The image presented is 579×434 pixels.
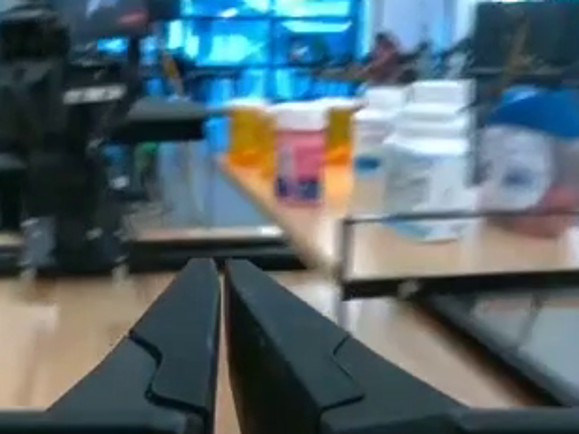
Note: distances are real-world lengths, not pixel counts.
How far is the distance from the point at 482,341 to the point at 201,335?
55.6 cm

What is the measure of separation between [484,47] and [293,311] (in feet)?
16.03

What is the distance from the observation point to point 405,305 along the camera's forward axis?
68.6 centimetres

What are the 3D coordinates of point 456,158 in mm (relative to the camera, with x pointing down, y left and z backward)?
(-37, -99, -396)

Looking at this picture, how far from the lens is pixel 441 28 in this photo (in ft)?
17.16

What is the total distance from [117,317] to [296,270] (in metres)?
0.25

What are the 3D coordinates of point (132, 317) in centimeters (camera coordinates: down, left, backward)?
(10.2, 15.9, -60.4)

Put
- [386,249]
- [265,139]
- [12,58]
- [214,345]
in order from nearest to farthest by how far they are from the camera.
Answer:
[214,345]
[386,249]
[12,58]
[265,139]

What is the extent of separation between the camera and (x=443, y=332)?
24.86 inches

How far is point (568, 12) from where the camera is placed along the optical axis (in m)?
4.47

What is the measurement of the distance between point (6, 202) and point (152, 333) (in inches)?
41.71

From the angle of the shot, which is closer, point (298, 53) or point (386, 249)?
point (386, 249)

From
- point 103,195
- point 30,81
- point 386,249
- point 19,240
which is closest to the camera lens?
point 386,249

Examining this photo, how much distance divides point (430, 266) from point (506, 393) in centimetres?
22.0

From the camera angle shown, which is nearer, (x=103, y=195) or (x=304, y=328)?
(x=304, y=328)

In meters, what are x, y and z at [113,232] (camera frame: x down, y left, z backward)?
(0.021, 0.218, -0.734)

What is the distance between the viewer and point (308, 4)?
5.08 meters

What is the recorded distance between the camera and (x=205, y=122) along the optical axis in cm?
119.3

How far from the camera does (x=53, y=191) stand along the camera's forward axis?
67.4 centimetres

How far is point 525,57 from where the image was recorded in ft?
14.94

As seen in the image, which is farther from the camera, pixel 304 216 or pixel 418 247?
pixel 304 216

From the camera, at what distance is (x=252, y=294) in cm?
9.1

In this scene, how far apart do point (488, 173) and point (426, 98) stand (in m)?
0.09
